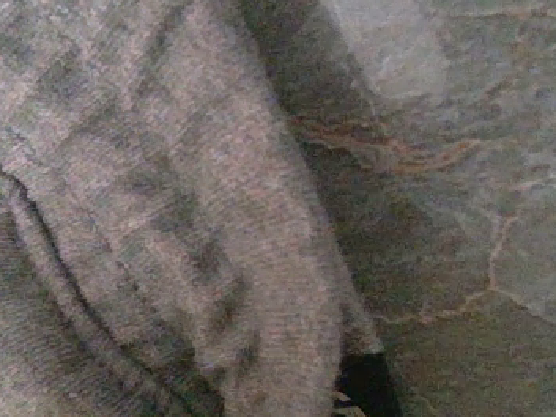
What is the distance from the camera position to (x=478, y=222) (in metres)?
0.08

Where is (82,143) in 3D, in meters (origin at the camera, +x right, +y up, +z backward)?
(-0.029, 0.010, -0.091)

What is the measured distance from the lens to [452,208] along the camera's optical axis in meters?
0.08

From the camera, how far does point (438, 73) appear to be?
0.07 metres

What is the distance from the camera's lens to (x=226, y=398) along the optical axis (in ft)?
0.29

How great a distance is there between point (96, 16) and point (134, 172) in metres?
0.02

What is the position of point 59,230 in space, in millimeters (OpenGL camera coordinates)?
(-35, -4, -96)

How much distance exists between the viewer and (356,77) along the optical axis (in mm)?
75

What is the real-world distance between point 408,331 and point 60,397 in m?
0.05

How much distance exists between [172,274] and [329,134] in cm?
3.1

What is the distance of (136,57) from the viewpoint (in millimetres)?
84

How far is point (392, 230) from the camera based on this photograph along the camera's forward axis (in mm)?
80

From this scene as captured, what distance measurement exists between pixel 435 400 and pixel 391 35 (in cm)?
5.0

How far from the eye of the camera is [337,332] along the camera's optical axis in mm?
81

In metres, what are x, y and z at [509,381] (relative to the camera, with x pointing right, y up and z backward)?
(0.030, -0.023, -0.083)

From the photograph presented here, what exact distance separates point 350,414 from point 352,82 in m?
0.05

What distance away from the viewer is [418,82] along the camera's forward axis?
0.240ft
